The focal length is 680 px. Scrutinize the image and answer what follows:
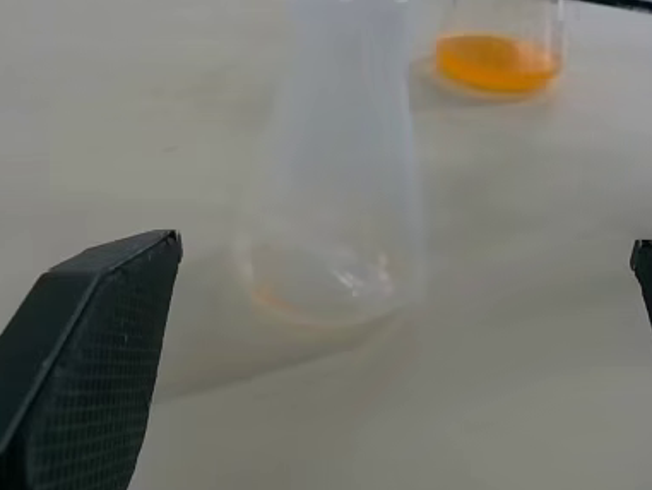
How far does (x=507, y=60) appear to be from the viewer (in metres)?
0.437

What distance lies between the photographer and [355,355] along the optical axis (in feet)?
0.814

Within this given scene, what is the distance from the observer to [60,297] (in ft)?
0.239

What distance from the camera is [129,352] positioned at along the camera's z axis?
0.081 metres

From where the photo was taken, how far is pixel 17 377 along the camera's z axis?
0.063m

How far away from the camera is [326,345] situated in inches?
9.90

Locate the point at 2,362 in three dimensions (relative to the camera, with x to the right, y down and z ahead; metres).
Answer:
(-0.030, 0.011, 0.065)

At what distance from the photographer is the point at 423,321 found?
0.263m

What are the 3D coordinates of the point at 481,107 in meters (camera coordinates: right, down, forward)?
(0.106, -0.094, 0.452)

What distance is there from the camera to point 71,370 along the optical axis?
6.6 centimetres

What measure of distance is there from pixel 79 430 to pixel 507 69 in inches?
16.62

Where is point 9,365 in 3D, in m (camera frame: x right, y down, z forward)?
(-0.029, 0.011, 0.064)

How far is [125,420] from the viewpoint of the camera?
0.264 feet
